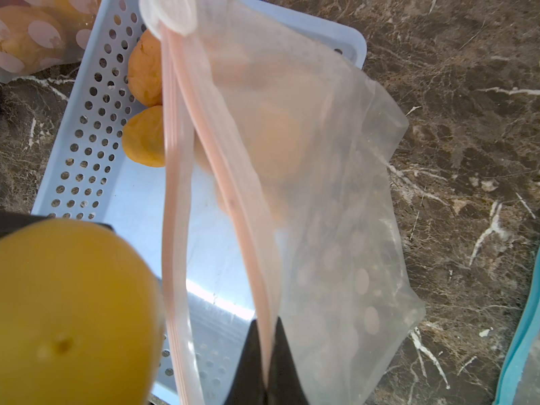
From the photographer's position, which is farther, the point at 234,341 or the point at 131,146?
the point at 234,341

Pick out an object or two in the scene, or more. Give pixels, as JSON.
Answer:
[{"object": "yellow potato", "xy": [48, 309]}, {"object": "clear zipper bag", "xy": [311, 175]}]

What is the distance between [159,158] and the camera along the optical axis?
24.4 cm

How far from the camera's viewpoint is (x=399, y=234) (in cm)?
25.8

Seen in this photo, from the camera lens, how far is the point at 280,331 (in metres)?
0.084

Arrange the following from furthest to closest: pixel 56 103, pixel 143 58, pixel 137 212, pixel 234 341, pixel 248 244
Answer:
pixel 56 103 > pixel 137 212 > pixel 234 341 > pixel 143 58 > pixel 248 244

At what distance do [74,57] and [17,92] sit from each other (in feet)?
0.485

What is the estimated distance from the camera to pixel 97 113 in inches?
9.66

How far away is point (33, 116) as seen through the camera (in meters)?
0.322

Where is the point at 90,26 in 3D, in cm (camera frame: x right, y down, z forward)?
(-19.9, -18.1, 24.5)

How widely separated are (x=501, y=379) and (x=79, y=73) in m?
0.520

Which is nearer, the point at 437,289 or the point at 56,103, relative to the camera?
the point at 437,289

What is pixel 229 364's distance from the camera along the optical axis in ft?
0.817

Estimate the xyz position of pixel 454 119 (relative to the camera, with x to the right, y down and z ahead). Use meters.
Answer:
(0.204, -0.085, 0.254)

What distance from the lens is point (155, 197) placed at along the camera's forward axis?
11.58 inches

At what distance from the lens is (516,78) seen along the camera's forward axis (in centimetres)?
24.8

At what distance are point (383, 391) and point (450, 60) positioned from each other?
354mm

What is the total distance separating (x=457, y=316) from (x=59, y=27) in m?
0.515
